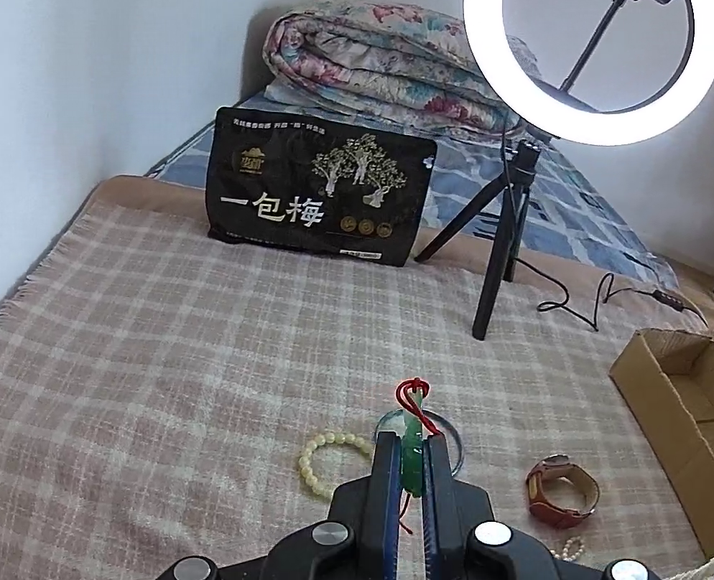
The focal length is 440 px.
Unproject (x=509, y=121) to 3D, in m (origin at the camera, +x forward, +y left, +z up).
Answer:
(1.086, -0.397, 0.464)

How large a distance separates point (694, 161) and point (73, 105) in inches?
83.64

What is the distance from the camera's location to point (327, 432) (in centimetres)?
30.7

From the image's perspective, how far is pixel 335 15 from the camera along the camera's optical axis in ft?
2.987

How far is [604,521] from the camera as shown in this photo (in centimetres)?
27.1

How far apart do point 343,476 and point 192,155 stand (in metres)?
0.625

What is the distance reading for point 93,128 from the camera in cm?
45.1

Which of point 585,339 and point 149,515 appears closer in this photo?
point 149,515

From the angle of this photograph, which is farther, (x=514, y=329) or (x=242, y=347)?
(x=514, y=329)

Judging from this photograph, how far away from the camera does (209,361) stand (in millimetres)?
333

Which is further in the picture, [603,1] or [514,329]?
[603,1]

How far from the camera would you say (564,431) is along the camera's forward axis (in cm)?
34.4

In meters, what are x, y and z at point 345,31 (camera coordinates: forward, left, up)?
(0.945, 0.043, 0.628)

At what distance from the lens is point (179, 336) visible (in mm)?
347

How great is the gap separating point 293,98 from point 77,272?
2.689ft

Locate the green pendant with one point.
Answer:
(410, 467)

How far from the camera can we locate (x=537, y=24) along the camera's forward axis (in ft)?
4.240

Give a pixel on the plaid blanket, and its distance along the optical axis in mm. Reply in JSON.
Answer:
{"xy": [155, 385], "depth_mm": 303}

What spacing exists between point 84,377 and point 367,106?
0.972 metres
